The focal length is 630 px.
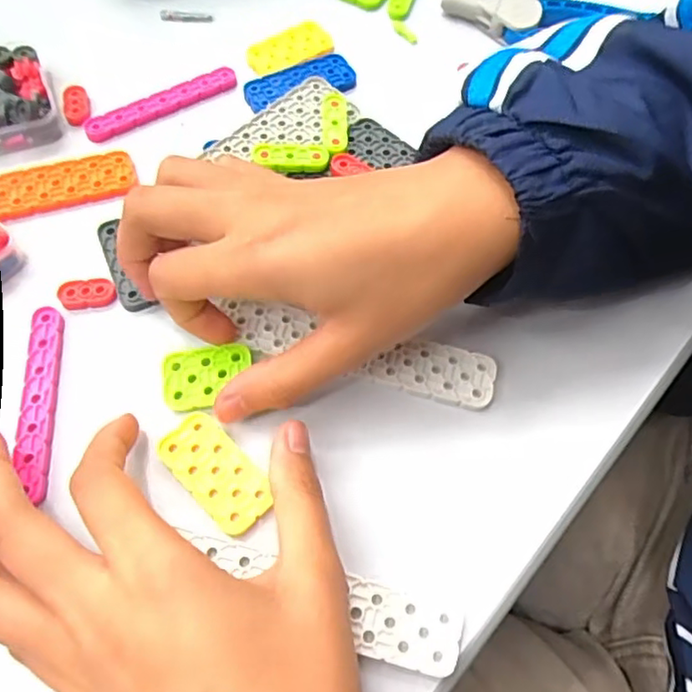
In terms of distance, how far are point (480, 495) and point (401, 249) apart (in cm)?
11.1

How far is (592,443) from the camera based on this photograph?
26.9cm

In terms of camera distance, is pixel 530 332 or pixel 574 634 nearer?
pixel 530 332

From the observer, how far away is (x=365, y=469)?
25.8 centimetres

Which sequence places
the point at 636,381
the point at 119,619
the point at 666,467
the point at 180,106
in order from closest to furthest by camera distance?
the point at 119,619 → the point at 636,381 → the point at 180,106 → the point at 666,467

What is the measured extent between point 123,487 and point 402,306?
0.112 m

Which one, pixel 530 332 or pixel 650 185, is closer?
pixel 650 185

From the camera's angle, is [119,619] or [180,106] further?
[180,106]

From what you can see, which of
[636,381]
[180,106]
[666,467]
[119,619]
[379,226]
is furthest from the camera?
[666,467]

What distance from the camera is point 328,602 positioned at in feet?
0.648

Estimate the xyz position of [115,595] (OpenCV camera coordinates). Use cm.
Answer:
(-6.7, 7.2, 18.2)

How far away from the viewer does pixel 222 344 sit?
26.6 cm

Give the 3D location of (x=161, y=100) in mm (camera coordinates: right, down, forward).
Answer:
(-99, -132, 338)

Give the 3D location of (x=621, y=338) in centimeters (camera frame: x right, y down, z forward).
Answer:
(12.7, -0.4, 29.0)

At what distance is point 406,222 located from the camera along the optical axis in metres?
0.219

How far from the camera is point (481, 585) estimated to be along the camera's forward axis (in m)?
0.240

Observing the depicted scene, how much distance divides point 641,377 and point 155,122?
10.77 inches

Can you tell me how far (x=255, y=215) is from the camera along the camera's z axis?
0.223 meters

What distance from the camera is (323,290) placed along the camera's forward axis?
0.221 m

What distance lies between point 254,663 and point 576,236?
182 mm

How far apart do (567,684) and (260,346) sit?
0.843ft

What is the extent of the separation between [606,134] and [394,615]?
0.618 ft

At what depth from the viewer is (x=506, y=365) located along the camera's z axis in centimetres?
27.8
